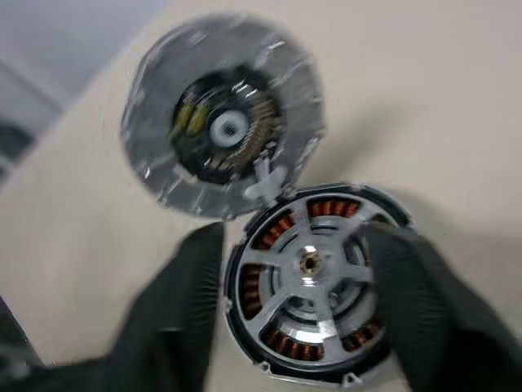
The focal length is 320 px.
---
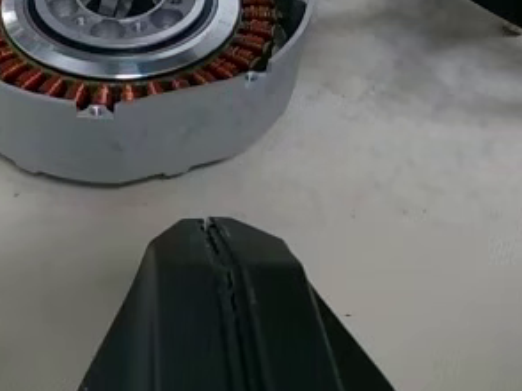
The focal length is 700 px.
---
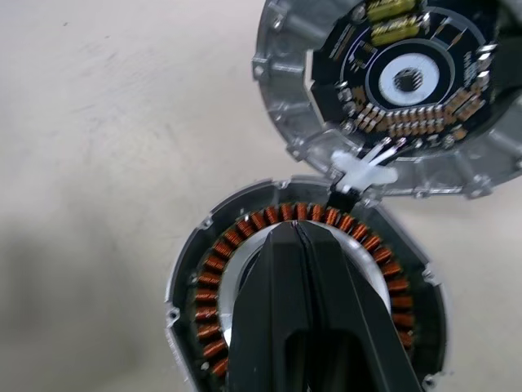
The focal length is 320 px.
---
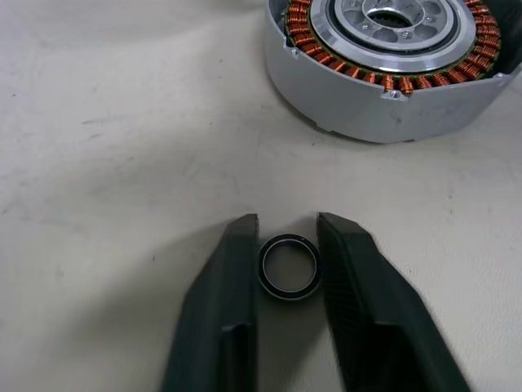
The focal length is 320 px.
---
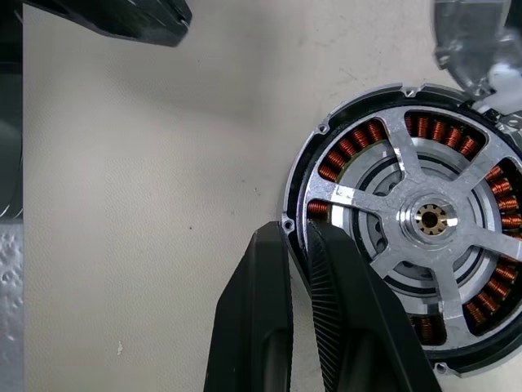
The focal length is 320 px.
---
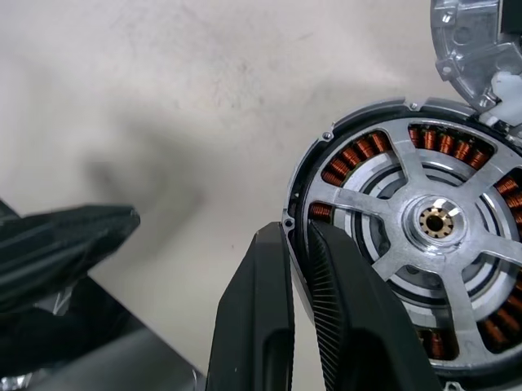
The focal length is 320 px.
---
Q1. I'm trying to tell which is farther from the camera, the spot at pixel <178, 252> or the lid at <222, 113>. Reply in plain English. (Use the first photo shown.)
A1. Comparing how far the spot at pixel <178, 252> and the lid at <222, 113> are from the camera, the farther is the lid at <222, 113>.

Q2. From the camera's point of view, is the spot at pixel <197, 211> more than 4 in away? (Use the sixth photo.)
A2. Yes.

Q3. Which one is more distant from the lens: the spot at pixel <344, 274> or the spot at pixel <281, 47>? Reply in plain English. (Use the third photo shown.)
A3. Of the two, the spot at pixel <344, 274> and the spot at pixel <281, 47>, the farther is the spot at pixel <281, 47>.

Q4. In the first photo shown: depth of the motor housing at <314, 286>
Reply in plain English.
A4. The motor housing at <314, 286> appears at a camera distance of 5.3 in.

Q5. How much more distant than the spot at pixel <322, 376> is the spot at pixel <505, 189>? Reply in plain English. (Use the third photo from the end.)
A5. From the viewpoint, the spot at pixel <505, 189> is farther than the spot at pixel <322, 376> by approximately 1.0 in.

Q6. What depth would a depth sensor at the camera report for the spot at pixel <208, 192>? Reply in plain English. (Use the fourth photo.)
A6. The spot at pixel <208, 192> sits 4.3 in from the camera.

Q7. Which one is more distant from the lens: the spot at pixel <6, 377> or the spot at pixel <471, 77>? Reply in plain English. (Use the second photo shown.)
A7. Of the spot at pixel <6, 377> and the spot at pixel <471, 77>, the one farther from the camera is the spot at pixel <471, 77>.

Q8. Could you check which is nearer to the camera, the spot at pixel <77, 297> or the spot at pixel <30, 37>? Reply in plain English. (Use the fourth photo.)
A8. Of the spot at pixel <77, 297> and the spot at pixel <30, 37>, nearest the camera position is the spot at pixel <77, 297>.

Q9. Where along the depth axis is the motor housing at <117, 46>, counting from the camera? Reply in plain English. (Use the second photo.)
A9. The camera's distance to the motor housing at <117, 46> comes out to 6.1 in.

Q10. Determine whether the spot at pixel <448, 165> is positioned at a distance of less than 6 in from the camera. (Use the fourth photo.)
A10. Yes.

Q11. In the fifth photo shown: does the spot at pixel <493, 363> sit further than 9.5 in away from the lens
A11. No.

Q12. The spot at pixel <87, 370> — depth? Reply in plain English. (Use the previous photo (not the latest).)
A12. From the lens, the spot at pixel <87, 370> is about 4.2 in away.

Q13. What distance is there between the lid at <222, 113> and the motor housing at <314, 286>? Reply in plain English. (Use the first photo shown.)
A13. distance from the lid at <222, 113> to the motor housing at <314, 286> is roughly 3.2 in

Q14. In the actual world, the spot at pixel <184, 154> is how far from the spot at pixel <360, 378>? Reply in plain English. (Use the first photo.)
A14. The straight-line distance between the spot at pixel <184, 154> and the spot at pixel <360, 378> is 4.3 in.

